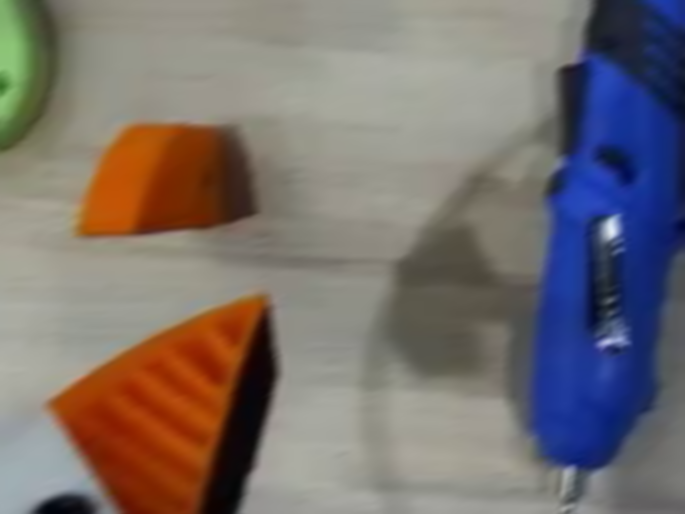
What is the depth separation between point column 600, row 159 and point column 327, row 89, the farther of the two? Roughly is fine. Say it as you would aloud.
six centimetres
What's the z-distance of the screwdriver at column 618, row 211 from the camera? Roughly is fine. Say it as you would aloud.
thirty-two centimetres
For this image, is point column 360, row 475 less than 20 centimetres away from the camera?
no
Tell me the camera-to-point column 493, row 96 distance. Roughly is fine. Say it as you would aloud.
thirty-six centimetres
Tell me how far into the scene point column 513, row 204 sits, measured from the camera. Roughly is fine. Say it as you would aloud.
thirty-six centimetres
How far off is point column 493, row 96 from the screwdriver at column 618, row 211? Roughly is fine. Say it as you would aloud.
eight centimetres
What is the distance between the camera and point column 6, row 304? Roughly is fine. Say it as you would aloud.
forty-one centimetres
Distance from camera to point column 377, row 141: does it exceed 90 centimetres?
no
